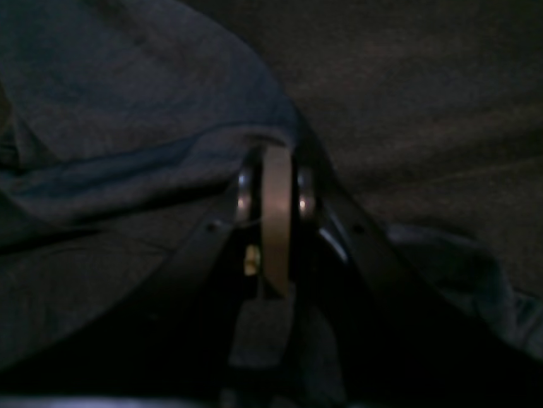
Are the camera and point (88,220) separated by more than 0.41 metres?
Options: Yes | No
No
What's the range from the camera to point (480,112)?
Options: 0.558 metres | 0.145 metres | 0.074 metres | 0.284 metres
0.145 metres
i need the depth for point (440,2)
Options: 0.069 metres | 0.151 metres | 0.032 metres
0.151 metres
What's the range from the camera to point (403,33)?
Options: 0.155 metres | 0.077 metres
0.155 metres
